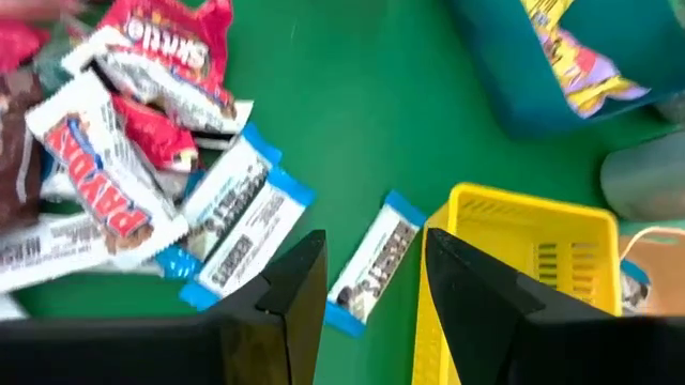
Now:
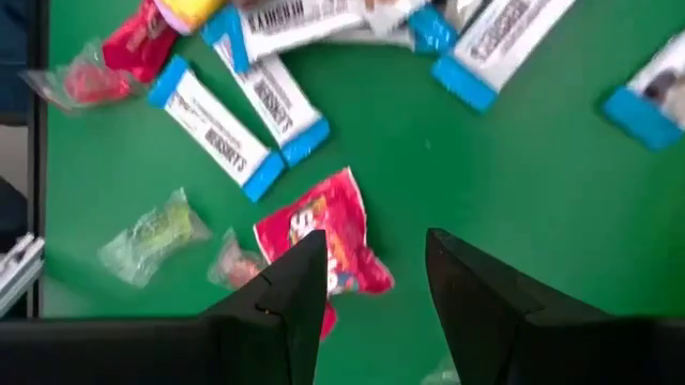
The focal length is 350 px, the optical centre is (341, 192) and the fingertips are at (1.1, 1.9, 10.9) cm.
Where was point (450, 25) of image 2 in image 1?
[194, 256]
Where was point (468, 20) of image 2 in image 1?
[208, 253]
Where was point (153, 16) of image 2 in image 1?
out of view
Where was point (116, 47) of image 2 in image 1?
out of view
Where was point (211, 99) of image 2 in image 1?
out of view
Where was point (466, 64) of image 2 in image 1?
[210, 288]
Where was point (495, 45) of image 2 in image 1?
[231, 272]
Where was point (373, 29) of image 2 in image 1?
[118, 266]
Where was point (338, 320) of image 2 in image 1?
out of view
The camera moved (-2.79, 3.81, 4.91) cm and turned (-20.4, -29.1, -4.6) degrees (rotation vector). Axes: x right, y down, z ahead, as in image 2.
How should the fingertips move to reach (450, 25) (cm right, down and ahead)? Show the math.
In image 1: (194, 256)
Lens distortion: small
With the camera's turn undone = (194, 256) rotated by (20.4, 29.1, 4.6) degrees = (382, 123)
Disparity in y = 123 − 25 = 98 px
Pixels from centre = 123 − 192 = -69 px
Depth = (focal length × move down − pixels from centre × move ahead) / disparity = (350 × 3.81 − (-69) × 4.91) / 98 = (1333.5 − (-338.79)) / 98 = 1672.29 / 98 = 17.1 cm
Right of the camera = (x − centre x) × depth / focal length = (450 − 341) × 17.1 / 350 = 5.3 cm
Down from the camera = (y − centre y) × depth / focal length = (25 − 192) × 17.1 / 350 = -8.2 cm
Offset = (right, down, depth) − fingertips = (5.3, -8.2, 17.1) − (1.1, 1.9, 10.9) = (4.2, -10.1, 6.2) cm
Between the fingers? no
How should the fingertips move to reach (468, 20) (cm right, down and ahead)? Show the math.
In image 1: (208, 253)
Lens distortion: small
With the camera's turn undone = (208, 253) rotated by (20.4, 29.1, 4.6) degrees = (394, 121)
Disparity in y = 121 − 20 = 101 px
Pixels from centre = 121 − 192 = -71 px
Depth = (focal length × move down − pixels from centre × move ahead) / disparity = (350 × 3.81 − (-71) × 4.91) / 101 = (1333.5 − (-348.61)) / 101 = 1682.11 / 101 = 16.7 cm
Right of the camera = (x − centre x) × depth / focal length = (468 − 341) × 16.7 / 350 = 6.1 cm
Down from the camera = (y − centre y) × depth / focal length = (20 − 192) × 16.7 / 350 = -8.2 cm
Offset = (right, down, depth) − fingertips = (6.1, -8.2, 16.7) − (1.1, 1.9, 10.9) = (5.0, -10.1, 5.8) cm
Between the fingers? no
